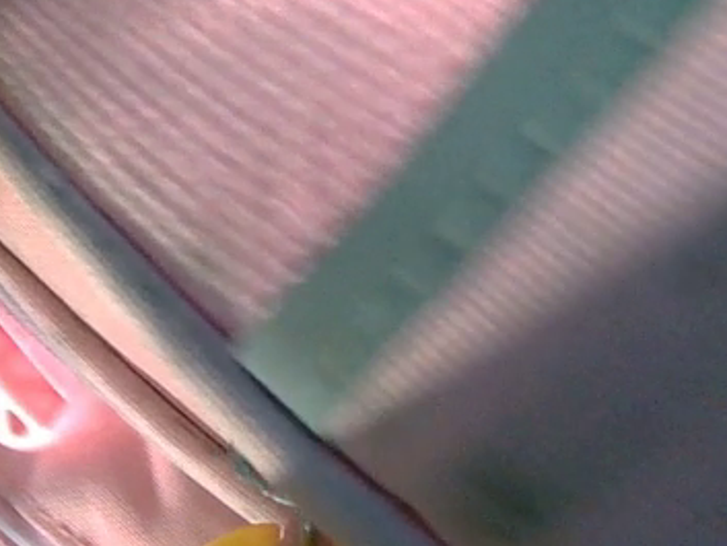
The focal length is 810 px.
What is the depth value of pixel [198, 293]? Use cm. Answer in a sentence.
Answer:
In this image, the depth of pixel [198, 293] is roughly 7.0cm.
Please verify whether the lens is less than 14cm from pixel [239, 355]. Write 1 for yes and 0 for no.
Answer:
1
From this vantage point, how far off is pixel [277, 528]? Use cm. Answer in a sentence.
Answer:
The depth of pixel [277, 528] is 8.7cm.
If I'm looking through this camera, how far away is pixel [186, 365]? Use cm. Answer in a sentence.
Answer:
Pixel [186, 365] appears at a camera distance of 7.0cm.
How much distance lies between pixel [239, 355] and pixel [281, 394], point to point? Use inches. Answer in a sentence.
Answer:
In the real scene, pixel [239, 355] and pixel [281, 394] are separated by 0.2in, point to point.
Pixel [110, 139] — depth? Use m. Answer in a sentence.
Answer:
The z-distance from the camera to pixel [110, 139] is 0.071m.
